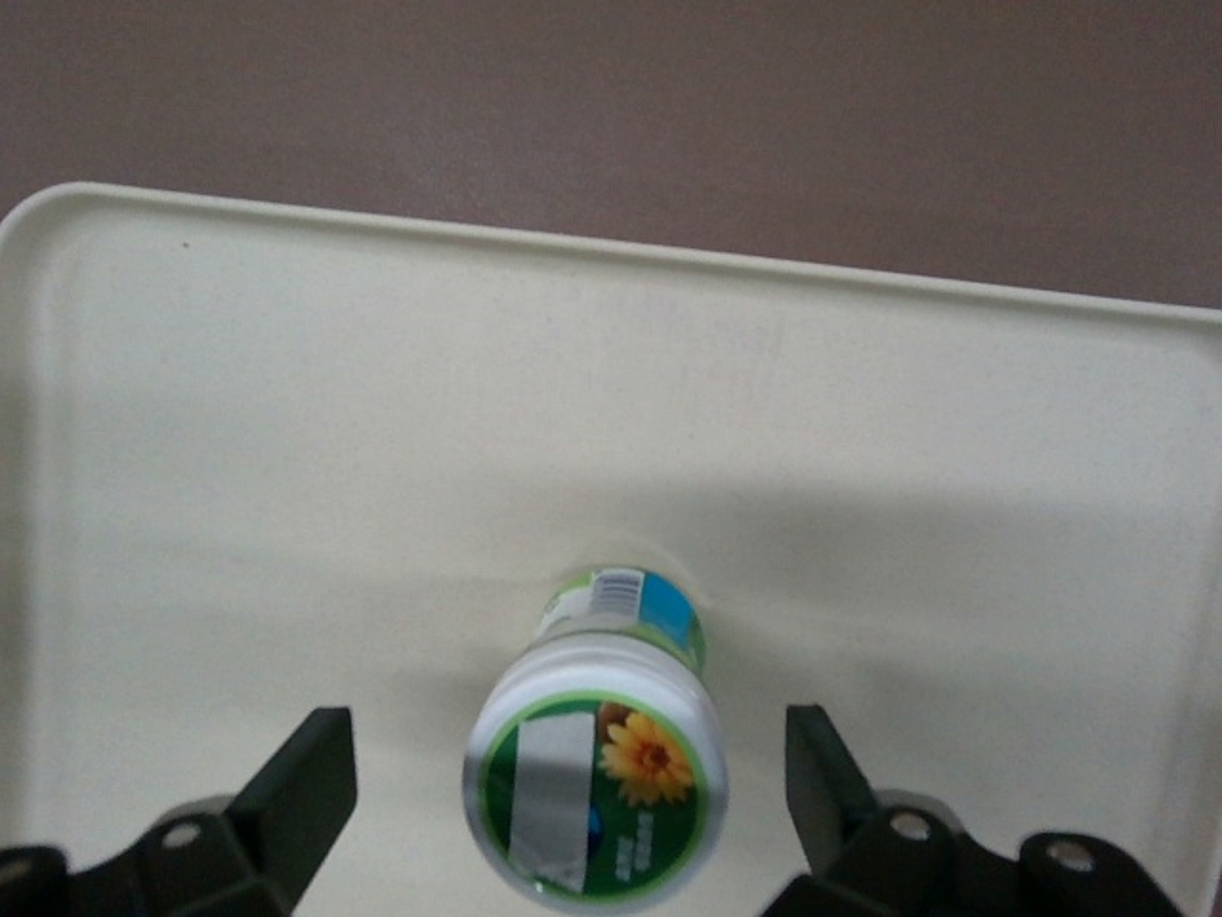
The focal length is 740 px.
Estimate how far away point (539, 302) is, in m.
0.223
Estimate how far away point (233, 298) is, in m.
0.229
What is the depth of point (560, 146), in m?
0.218
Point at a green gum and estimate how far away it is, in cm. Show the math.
Location: (596, 784)
Endpoints: (462, 766), (716, 720)
Size in the image = √((716 − 462)² + (766 − 720)²) = 258 px
Physical size ≈ 5.4 cm
Depth = focal length × physical size / size in the image = 740 × 5.4 / 258 = 15.5 cm
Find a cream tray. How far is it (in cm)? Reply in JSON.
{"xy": [289, 383], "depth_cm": 23.1}
